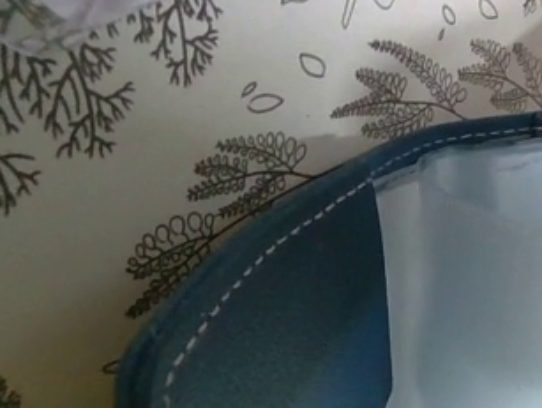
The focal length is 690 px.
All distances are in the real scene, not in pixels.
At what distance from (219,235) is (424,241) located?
35 mm

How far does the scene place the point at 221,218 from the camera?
97 millimetres

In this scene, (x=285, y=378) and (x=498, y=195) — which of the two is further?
(x=498, y=195)

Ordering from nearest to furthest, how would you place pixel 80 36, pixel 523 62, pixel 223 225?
1. pixel 80 36
2. pixel 223 225
3. pixel 523 62

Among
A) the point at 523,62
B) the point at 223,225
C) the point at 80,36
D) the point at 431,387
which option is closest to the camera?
the point at 80,36

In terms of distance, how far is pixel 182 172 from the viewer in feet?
0.300

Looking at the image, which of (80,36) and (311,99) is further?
(311,99)

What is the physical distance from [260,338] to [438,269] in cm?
4.0

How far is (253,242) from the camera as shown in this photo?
8.5 cm

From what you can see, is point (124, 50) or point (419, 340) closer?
point (124, 50)

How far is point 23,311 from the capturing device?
82 mm

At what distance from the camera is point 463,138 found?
11.5 centimetres

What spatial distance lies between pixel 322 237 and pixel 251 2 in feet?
0.108

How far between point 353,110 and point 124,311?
0.046 m

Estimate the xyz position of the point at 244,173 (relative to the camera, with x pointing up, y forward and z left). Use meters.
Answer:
(0.004, 0.098, 0.003)

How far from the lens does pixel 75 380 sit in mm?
88

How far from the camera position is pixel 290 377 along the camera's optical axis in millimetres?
92

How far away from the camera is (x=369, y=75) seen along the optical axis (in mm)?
110

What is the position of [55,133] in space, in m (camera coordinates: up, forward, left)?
(0.008, 0.080, 0.023)

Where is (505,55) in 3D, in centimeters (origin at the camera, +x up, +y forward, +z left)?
(3.1, 13.6, -4.8)

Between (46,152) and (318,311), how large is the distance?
0.040m

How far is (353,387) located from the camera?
0.349ft
